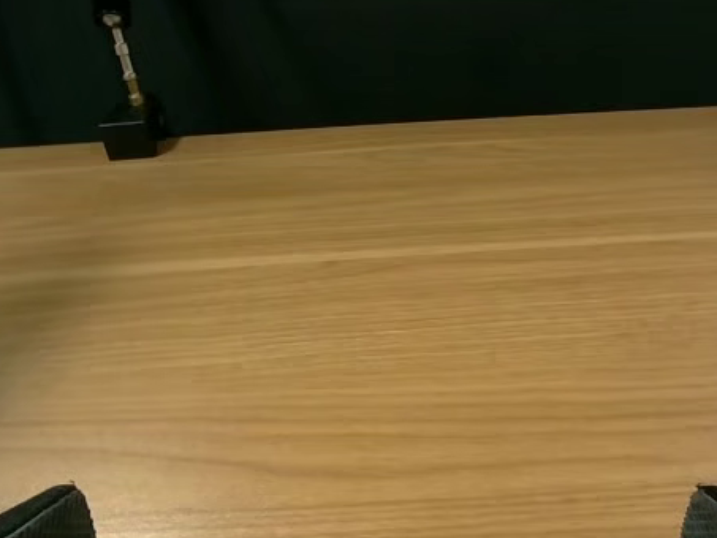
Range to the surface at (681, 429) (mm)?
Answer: 274 mm.
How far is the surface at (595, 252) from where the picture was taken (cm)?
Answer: 39.9 cm.
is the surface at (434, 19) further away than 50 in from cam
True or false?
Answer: False.
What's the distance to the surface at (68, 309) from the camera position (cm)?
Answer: 39.3 cm.
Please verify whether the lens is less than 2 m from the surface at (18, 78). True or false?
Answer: True.
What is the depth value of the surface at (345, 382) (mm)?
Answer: 319 mm.
